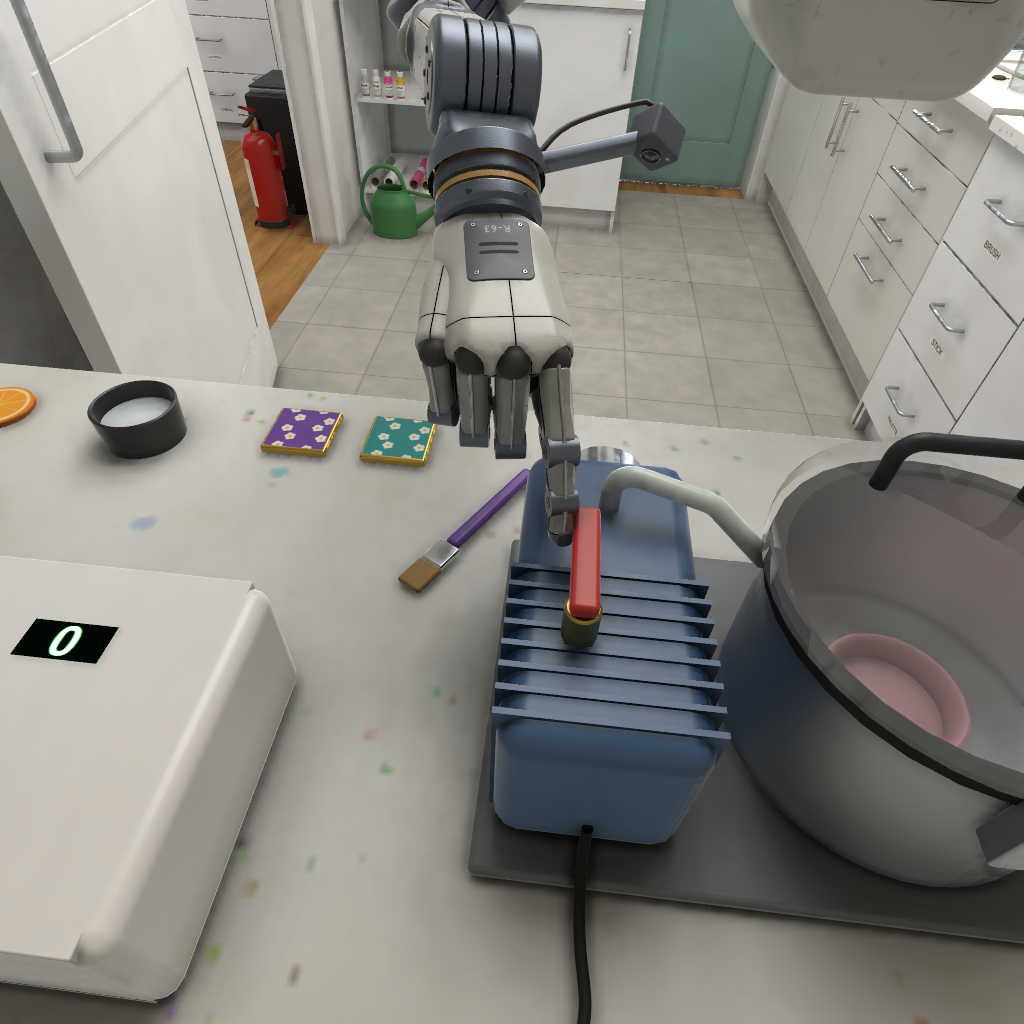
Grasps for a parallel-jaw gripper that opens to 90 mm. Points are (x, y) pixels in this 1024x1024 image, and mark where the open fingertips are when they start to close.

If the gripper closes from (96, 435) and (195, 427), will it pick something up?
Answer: Yes

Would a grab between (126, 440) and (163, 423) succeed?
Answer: No

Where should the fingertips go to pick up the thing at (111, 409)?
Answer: [[92, 448], [196, 416]]

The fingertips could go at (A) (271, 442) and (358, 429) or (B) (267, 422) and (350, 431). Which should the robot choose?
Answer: B

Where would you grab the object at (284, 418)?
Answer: [[261, 431], [347, 438]]

